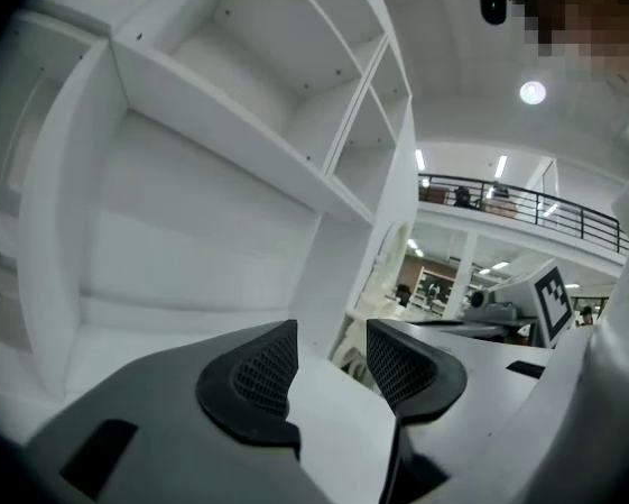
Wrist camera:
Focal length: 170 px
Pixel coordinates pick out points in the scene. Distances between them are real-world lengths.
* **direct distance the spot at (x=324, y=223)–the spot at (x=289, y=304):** 14.4 inches
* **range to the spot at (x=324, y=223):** 26.1 inches
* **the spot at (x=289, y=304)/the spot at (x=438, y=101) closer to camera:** The spot at (x=289, y=304)
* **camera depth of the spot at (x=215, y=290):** 18.4 inches
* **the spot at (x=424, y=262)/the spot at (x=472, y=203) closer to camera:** The spot at (x=472, y=203)
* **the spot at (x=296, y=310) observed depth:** 26.5 inches
